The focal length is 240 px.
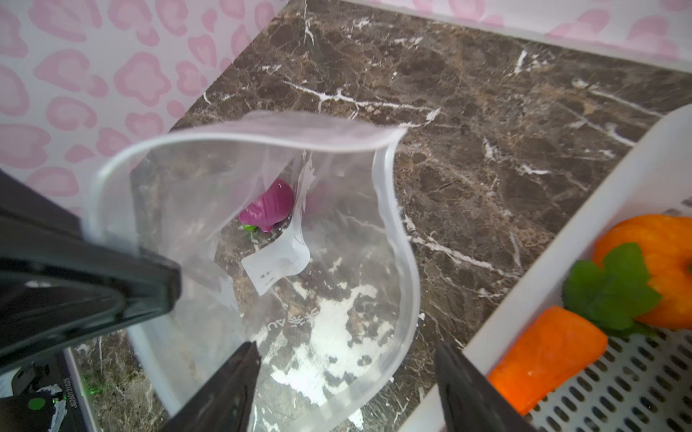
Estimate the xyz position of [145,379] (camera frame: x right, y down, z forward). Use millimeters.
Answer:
(-245, 189, 298)

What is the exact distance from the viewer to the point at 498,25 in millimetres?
366

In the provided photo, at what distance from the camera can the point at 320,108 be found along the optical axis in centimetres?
38.5

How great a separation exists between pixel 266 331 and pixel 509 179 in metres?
0.318

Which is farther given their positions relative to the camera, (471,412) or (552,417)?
(552,417)

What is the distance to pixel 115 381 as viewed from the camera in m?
0.308

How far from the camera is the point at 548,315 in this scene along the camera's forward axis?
189 mm

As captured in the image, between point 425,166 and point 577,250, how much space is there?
18.0 centimetres

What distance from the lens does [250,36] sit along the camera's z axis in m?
0.568

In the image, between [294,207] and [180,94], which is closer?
[294,207]

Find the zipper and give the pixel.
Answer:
(393,209)

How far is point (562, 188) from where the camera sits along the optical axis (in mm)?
250

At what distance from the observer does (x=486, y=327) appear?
138mm

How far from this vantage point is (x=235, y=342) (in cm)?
25.0

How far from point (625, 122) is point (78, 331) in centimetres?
44.2

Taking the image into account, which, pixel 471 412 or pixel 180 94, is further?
pixel 180 94

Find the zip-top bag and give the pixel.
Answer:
(209, 179)

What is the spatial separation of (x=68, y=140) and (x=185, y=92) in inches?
8.45

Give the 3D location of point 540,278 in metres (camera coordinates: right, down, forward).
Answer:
(0.114, 0.034, 0.141)
